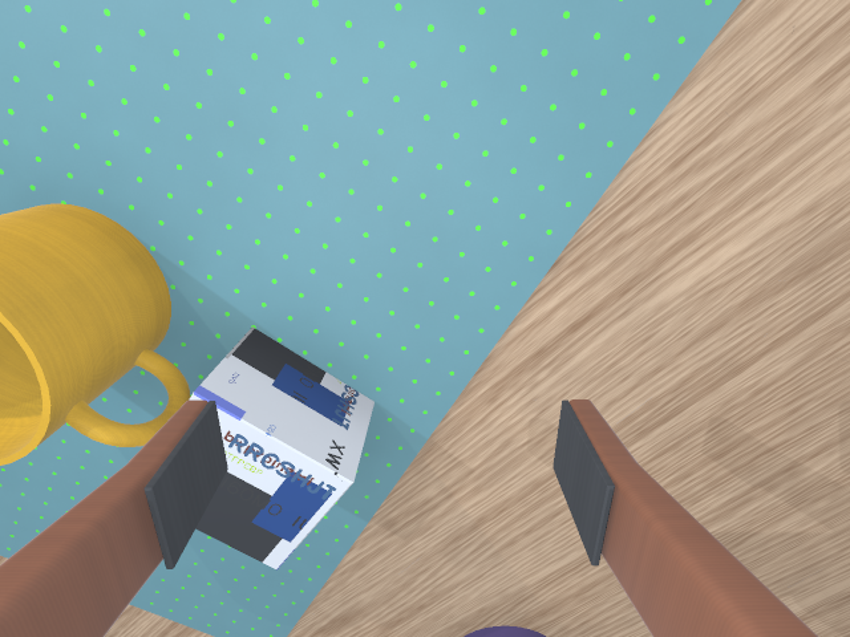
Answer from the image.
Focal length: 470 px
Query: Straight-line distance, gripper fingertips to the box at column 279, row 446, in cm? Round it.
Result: roughly 10 centimeters
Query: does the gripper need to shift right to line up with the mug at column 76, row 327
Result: no
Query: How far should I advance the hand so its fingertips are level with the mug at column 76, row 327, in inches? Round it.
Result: roughly 3 inches
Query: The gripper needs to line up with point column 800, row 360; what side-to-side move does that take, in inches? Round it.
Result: 8 inches to the right
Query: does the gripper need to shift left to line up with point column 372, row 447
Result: yes
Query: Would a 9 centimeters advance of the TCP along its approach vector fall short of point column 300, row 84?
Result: yes
